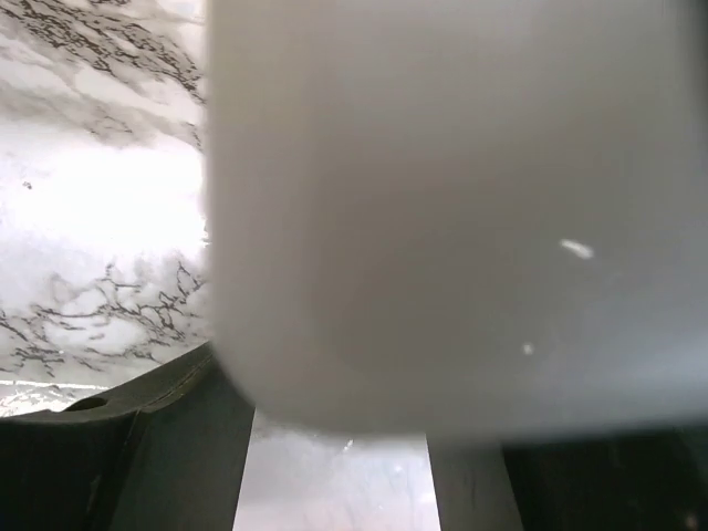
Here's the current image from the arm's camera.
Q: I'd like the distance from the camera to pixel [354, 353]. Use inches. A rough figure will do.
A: The depth is 8 in.
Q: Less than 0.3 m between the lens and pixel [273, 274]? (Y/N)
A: Y
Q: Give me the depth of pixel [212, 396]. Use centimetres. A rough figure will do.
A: Pixel [212, 396] sits about 10 cm away.
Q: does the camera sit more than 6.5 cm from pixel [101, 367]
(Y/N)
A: Y
